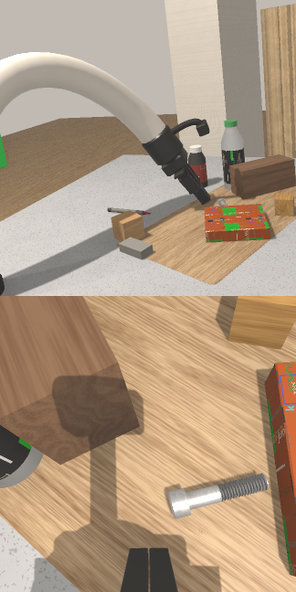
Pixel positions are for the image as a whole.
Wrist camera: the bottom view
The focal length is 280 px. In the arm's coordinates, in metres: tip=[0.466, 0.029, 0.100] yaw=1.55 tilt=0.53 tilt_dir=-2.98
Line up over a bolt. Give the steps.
Bolt: pixel (214, 494)
Spot straight below the gripper: (150, 565)
Gap right in the picture ≈ 0.036 m
Gap up in the picture ≈ 0.037 m
Picture right, in the arm's axes = (cos(yaw), sin(yaw)) = (cos(1.55), sin(1.55)) = (0.021, 1.000)
Picture up, in the arm's axes = (-sin(yaw), cos(yaw)) = (-1.000, 0.021)
Move = gap right · picture right + gap up · picture up = 0.036 · (0.021, 1.000) + 0.037 · (-1.000, 0.021) = (-0.036, 0.037) m
New position = tip + move = (0.466, 0.029) + (-0.036, 0.037) = (0.430, 0.066) m
Length of the move = √((-0.036)² + 0.037²) = 0.052 m
Already lined up (within 0.02 m)? 0.052 ≥ 0.02, so no
